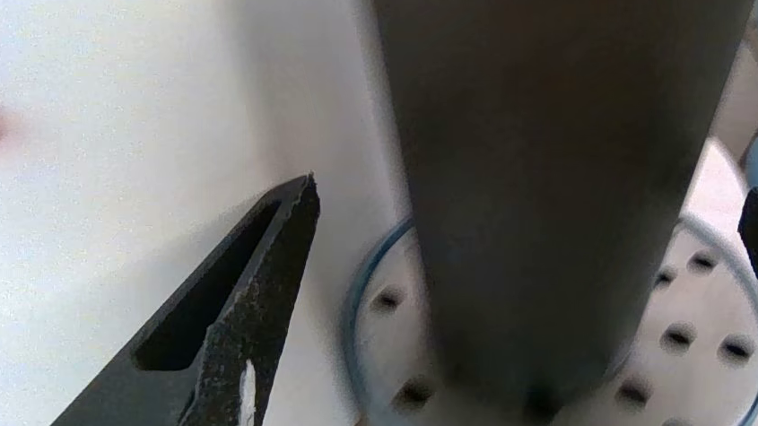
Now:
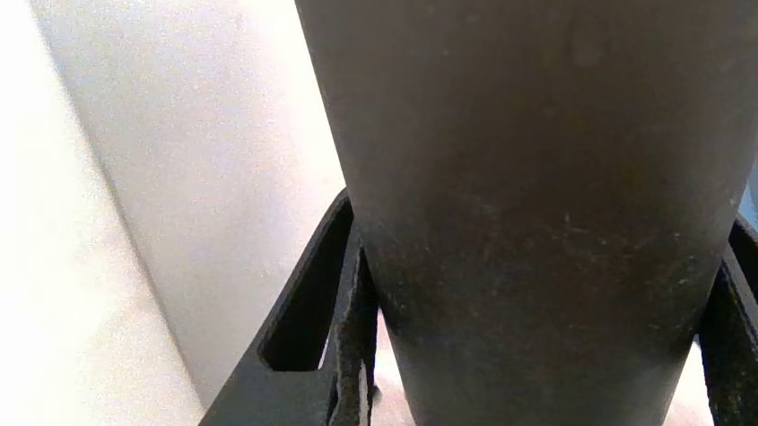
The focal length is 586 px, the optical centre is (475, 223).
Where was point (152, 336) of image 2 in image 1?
hidden
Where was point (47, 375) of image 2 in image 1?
hidden
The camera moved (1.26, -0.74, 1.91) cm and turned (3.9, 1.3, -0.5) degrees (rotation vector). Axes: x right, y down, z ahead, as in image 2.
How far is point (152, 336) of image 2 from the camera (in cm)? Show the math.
In image 1: hidden, so can't triangulate
Depth ≈ 11.1 cm
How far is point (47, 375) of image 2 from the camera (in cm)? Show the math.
In image 1: hidden, so can't triangulate
Depth ≈ 9.9 cm
